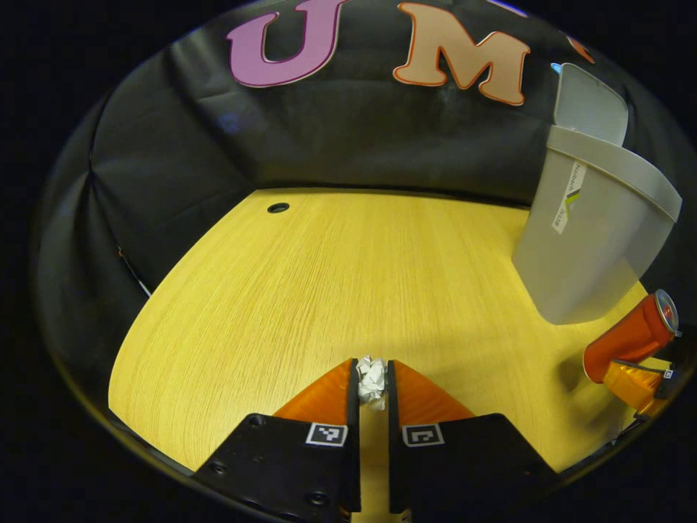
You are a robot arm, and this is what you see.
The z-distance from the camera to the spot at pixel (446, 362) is 205 millimetres.
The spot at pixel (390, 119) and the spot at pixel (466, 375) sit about 495 millimetres from each other.
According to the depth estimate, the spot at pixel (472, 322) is 242 millimetres from the camera.
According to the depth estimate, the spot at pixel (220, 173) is 474 millimetres from the camera.
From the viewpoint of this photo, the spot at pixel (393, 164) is 458 millimetres away.
